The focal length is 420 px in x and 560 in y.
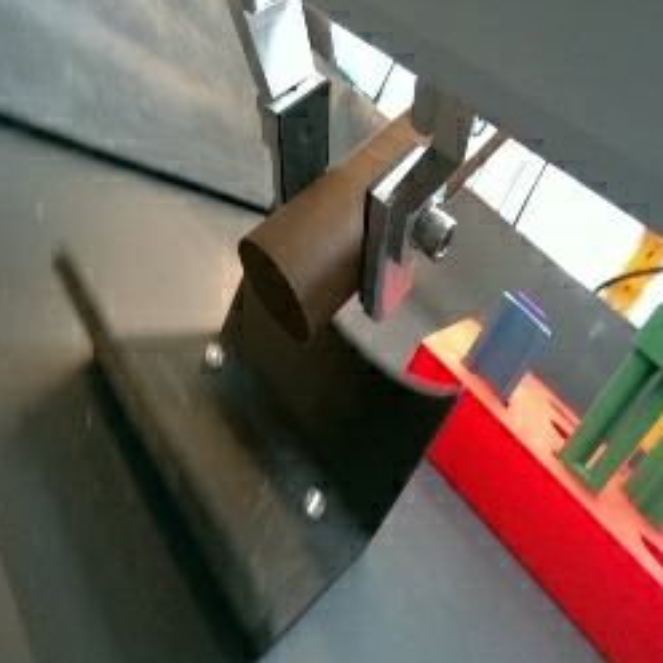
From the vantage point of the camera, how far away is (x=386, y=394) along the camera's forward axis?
0.188 m

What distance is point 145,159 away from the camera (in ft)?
1.126

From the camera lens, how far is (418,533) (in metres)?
0.233

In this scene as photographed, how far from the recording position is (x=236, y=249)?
1.167 feet

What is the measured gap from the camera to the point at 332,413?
0.664 ft

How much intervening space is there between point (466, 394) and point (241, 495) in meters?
0.180

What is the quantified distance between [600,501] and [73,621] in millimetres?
313

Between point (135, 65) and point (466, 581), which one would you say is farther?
point (135, 65)

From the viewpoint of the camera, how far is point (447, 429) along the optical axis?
296mm

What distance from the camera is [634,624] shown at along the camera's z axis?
0.833ft

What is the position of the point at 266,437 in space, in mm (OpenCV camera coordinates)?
(-31, 38, 198)

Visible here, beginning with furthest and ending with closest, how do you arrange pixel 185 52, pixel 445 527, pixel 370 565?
pixel 185 52, pixel 445 527, pixel 370 565

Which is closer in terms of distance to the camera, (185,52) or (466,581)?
(466,581)

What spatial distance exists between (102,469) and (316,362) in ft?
0.326

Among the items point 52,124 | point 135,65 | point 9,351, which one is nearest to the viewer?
point 9,351

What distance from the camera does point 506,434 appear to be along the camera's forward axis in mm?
279

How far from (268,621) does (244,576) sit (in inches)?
0.54

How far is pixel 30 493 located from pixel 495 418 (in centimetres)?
25.7

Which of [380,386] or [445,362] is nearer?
[380,386]

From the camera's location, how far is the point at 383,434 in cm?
18.9

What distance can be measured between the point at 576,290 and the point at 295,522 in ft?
1.657

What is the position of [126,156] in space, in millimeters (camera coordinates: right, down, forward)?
(-164, -106, 329)

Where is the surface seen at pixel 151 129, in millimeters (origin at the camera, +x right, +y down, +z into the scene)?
(-154, -129, 350)
